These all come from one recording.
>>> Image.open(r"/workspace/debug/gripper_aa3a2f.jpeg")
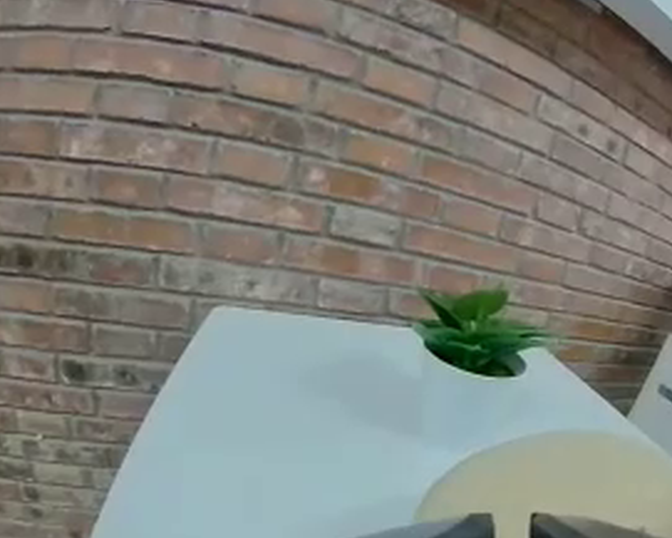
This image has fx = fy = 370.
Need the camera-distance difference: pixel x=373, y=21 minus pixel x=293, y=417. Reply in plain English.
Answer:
The depth gap between pixel x=293, y=417 and the farther pixel x=373, y=21 is 6.9in.
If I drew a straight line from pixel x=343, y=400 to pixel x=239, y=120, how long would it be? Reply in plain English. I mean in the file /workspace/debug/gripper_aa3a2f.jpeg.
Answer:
Measured point to point, pixel x=343, y=400 and pixel x=239, y=120 are 16.7in apart.
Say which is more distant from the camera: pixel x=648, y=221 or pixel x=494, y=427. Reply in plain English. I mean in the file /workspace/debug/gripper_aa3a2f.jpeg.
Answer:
As for pixel x=648, y=221 and pixel x=494, y=427, the farther away is pixel x=648, y=221.
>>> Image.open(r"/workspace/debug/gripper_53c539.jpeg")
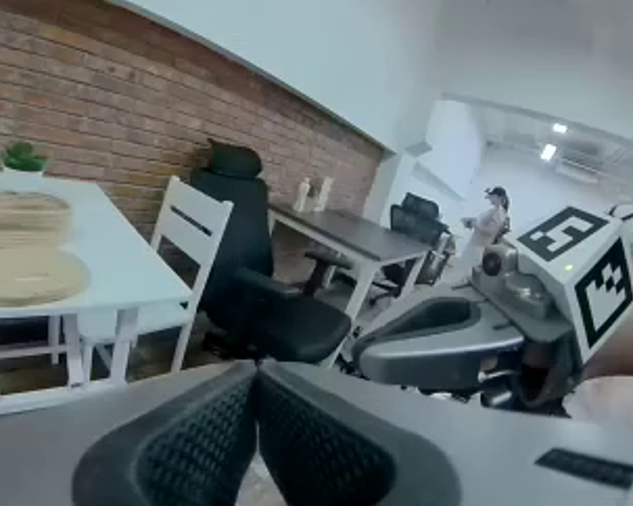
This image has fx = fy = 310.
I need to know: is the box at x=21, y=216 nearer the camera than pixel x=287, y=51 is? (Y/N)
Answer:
Y.
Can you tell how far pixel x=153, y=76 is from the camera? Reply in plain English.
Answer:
From the lens, pixel x=153, y=76 is about 40.8in away.
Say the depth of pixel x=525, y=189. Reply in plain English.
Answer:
The camera is separated from pixel x=525, y=189 by 205.6in.
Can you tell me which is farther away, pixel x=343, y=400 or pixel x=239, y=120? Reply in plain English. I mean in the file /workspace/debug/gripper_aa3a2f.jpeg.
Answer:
For pixel x=343, y=400 versus pixel x=239, y=120, the deeper object is pixel x=239, y=120.
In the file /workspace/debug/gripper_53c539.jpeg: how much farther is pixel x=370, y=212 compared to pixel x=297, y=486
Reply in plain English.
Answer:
The range offset of pixel x=370, y=212 beyond pixel x=297, y=486 is 117.2in.
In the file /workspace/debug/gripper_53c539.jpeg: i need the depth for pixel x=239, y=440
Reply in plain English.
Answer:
The range from the camera to pixel x=239, y=440 is 3.9in.
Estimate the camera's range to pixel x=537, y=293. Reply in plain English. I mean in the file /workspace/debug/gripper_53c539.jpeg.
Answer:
Pixel x=537, y=293 sits 8.3in from the camera.
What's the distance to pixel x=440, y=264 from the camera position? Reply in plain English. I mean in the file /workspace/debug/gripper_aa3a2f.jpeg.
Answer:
The depth at pixel x=440, y=264 is 26.1in.
